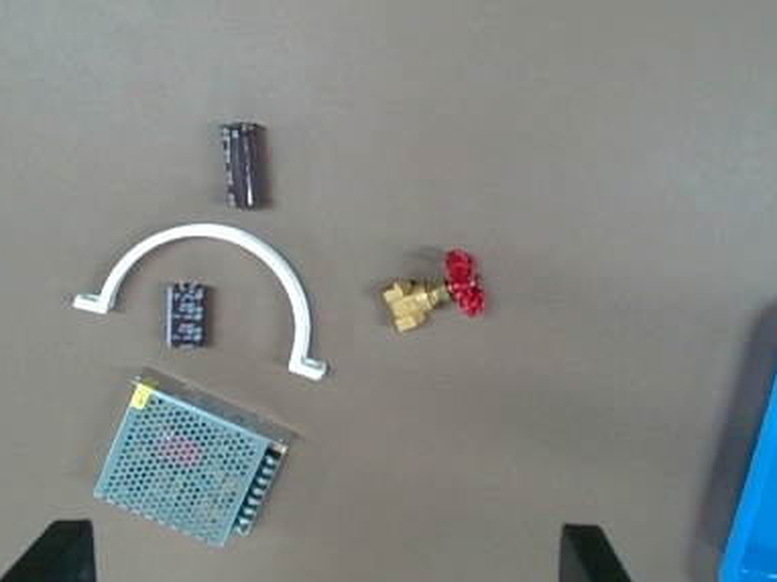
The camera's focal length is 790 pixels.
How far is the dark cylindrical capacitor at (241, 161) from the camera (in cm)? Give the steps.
True size ≈ 6.3 cm
Opposite edges: (240, 122), (244, 208)
Size in pixels = √((244 − 240)² + (208 − 122)²) = 86 px
Distance = focal length × true size ÷ size in pixels = 790 × 6.3 ÷ 86 = 57.9 cm
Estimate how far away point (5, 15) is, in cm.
59.2
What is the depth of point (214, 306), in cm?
62.6
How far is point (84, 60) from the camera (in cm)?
59.8
